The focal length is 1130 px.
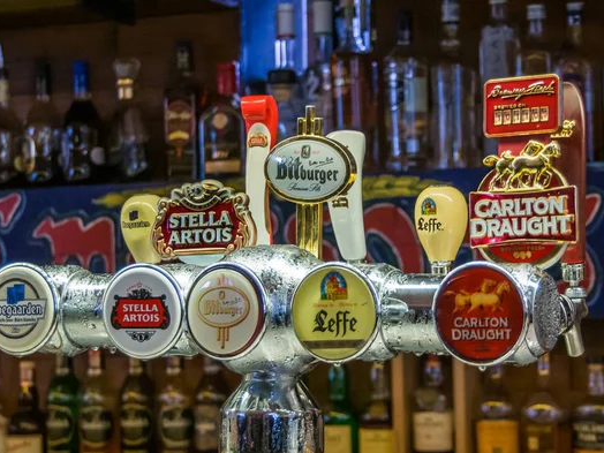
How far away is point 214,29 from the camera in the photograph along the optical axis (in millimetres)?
2495

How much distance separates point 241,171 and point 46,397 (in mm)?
682

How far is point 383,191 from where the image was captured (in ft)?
6.85

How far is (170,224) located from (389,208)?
4.11ft

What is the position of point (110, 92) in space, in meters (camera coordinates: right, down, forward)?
(-0.44, -0.30, 2.57)

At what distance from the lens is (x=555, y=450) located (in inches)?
81.5

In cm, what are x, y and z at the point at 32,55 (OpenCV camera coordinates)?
(-63, -40, 265)

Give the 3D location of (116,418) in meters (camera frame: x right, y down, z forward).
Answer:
(-0.39, 0.41, 2.38)

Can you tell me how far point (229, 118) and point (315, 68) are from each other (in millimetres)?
198

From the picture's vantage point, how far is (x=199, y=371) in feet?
8.02

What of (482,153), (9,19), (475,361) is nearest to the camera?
(475,361)

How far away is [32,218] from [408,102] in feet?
2.69

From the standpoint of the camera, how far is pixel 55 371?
2480 mm

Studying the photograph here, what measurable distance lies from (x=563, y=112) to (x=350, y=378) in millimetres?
1564

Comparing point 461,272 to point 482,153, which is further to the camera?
point 482,153

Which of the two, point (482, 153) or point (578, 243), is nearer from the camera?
point (578, 243)

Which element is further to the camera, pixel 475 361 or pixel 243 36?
pixel 243 36

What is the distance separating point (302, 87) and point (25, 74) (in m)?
0.76

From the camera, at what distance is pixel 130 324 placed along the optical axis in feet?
2.65

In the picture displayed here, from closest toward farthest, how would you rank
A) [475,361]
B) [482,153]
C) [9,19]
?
[475,361], [482,153], [9,19]

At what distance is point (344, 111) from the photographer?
2.18 meters

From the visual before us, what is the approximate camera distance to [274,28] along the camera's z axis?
7.64 ft

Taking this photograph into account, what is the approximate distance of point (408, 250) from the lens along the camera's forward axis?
210 centimetres
